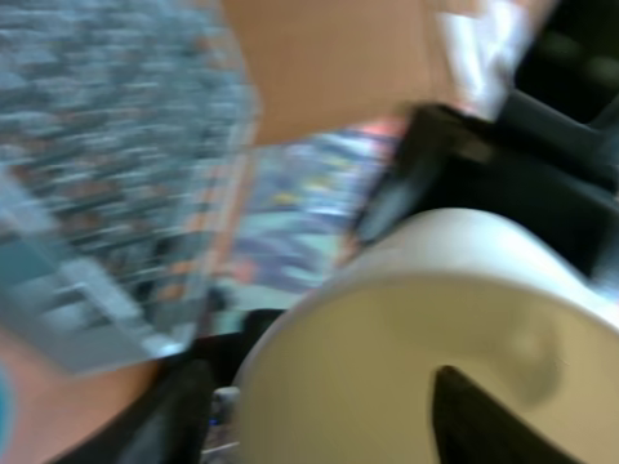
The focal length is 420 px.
Quick one: the spot at (351, 152) nearer the lens than the spot at (13, 249)? Format: JSON
Answer: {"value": false}
Quick one: the spot at (219, 147) nearer the lens than the spot at (170, 132)? Format: JSON
Answer: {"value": false}
Quick one: the spot at (320, 38) nearer the lens than the spot at (75, 224)? Format: JSON
Answer: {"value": false}
The spot at (88, 312) is how far from the camera (cm)? Roughly is fine. Format: JSON
Answer: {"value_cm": 32}
